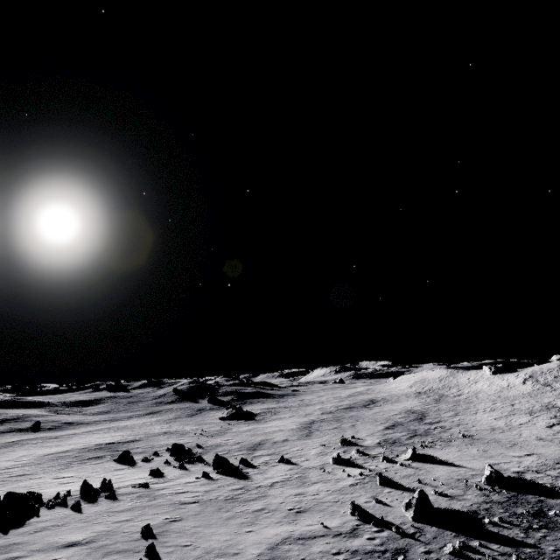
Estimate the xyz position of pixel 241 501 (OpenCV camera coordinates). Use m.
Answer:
(-2.37, 13.52, 17.06)

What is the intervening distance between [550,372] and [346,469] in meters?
64.6

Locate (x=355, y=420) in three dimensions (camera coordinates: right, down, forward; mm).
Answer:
(12924, 23981, 47812)

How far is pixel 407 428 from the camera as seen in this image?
38.4m

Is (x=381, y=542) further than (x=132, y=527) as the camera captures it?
No

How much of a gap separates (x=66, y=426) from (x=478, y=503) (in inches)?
3121

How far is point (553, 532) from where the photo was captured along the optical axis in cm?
1291

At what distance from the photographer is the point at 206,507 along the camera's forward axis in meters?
16.1

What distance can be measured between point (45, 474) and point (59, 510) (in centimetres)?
1605

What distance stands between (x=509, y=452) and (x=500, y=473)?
9102mm

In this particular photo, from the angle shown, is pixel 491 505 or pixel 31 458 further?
pixel 31 458

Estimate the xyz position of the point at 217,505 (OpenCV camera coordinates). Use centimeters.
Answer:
(-368, 1326, 1648)

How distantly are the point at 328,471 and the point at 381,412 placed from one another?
116 ft

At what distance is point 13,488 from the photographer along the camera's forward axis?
22.5m

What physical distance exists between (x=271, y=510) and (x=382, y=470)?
11.5 m

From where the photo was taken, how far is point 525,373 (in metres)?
64.7

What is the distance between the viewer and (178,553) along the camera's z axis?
11023 millimetres

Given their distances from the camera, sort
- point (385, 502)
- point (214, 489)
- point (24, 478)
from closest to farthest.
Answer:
point (385, 502), point (214, 489), point (24, 478)

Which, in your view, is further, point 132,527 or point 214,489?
point 214,489

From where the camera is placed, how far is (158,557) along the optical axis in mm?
10648

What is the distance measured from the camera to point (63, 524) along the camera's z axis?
45.3ft

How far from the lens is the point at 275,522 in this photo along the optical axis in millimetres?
14164

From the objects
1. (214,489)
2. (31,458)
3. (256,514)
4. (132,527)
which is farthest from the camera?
(31,458)
